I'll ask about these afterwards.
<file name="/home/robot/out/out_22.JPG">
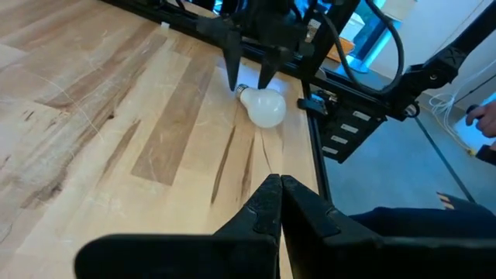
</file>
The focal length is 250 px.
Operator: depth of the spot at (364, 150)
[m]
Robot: Somewhere near 1.869 meters.
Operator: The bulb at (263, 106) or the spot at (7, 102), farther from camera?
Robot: Probably the bulb at (263, 106).
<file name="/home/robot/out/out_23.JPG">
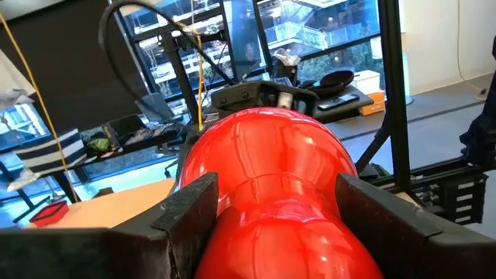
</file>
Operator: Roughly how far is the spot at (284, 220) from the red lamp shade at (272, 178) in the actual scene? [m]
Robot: I'd say 0.034 meters.
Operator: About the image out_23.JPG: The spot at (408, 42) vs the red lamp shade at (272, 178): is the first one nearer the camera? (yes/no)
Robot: no
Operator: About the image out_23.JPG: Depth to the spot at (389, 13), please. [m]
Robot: I'd say 0.568 meters.
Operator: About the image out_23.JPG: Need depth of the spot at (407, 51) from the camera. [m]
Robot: The spot at (407, 51) sits about 2.740 meters away.
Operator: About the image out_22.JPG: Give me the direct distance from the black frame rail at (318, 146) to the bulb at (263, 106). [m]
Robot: About 0.125 meters.
